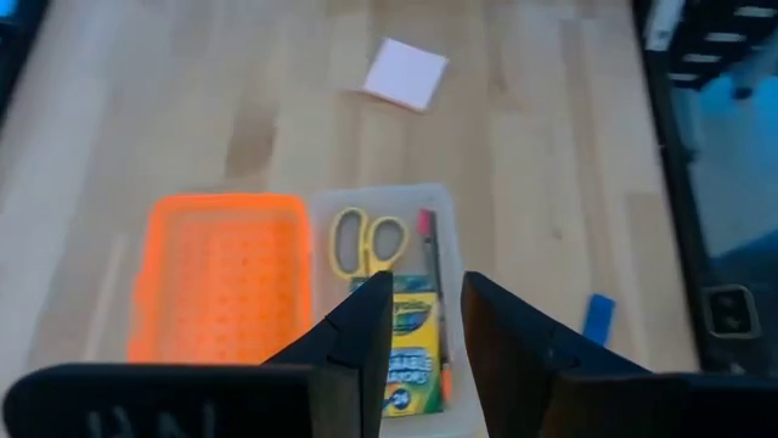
Query: Asked to hand over the right-hand one of the two as seen in the picture, which would you give, the yellow-handled scissors or the orange lid?
Result: The yellow-handled scissors.
Query: The orange lid is not as close as the yellow-handled scissors to which side edge of the photo, left or right?
Result: Right.
